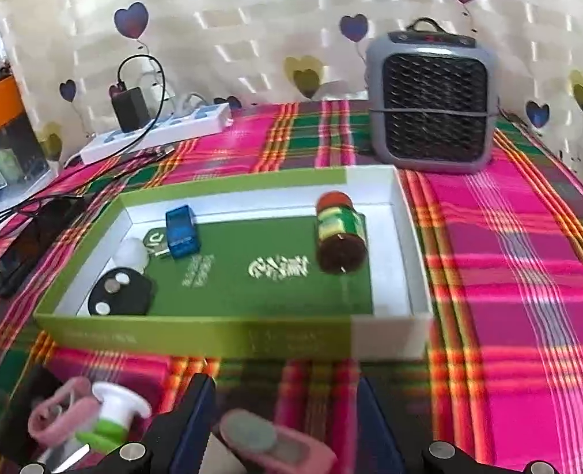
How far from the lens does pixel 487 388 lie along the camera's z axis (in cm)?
14.6

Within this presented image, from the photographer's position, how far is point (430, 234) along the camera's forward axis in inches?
9.62

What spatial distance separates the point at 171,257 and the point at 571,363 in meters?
0.281

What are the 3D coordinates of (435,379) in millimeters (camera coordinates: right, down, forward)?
(73, 69, 156)

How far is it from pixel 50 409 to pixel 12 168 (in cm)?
54.6

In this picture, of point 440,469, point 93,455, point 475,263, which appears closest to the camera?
point 440,469

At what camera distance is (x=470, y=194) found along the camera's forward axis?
0.930ft

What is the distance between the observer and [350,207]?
0.749 ft

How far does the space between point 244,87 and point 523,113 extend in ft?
1.481

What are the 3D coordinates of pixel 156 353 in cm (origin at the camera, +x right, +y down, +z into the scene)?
(-7.9, 6.6, 18.9)

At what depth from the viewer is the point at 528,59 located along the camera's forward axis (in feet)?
1.297

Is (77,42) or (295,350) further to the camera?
(77,42)

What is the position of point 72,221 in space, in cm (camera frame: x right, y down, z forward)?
(-25.1, -2.6, 35.5)

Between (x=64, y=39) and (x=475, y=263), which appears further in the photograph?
(x=64, y=39)

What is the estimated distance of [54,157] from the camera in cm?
52.6

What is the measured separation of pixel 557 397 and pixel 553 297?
7.4 cm

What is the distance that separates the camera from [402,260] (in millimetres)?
225

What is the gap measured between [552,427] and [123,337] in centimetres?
23.7

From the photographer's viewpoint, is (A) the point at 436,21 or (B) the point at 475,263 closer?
(B) the point at 475,263

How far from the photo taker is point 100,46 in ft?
1.628

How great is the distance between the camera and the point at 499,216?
255 millimetres

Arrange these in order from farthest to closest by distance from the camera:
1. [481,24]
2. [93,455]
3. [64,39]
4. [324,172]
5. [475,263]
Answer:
[64,39] > [481,24] > [324,172] > [475,263] > [93,455]

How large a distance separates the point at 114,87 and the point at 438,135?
55.9 centimetres
